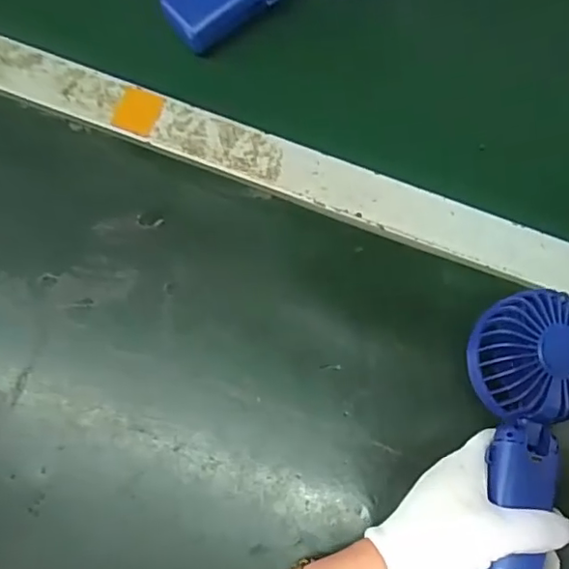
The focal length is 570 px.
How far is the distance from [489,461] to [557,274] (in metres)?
0.154

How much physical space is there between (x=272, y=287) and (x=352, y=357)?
75 mm

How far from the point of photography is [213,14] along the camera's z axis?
1.578ft

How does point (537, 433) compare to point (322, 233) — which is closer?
point (537, 433)

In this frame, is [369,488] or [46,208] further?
[46,208]

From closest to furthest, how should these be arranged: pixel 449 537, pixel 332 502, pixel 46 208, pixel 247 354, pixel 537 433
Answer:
pixel 449 537 → pixel 537 433 → pixel 332 502 → pixel 247 354 → pixel 46 208

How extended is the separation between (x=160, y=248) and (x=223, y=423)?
0.133 metres

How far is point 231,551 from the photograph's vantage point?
36.4 centimetres

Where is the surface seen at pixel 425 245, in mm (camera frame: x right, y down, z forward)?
(105, -25, 414)

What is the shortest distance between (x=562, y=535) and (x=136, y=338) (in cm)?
30.7

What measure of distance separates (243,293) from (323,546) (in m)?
0.184

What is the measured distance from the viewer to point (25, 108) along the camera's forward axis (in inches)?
19.23

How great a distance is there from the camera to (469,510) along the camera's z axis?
0.287 m

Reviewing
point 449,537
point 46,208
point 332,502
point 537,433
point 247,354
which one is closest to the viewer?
point 449,537

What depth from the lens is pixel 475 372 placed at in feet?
1.131

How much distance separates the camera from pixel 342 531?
1.166ft

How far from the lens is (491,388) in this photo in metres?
0.338

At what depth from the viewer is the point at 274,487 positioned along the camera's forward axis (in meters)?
0.371

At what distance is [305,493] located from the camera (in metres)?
0.367

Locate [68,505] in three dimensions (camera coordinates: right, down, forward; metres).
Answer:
(-0.143, 0.153, 0.392)

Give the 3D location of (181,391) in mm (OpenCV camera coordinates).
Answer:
(-68, 78, 402)

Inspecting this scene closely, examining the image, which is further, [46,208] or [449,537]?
[46,208]

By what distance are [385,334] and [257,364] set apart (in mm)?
93
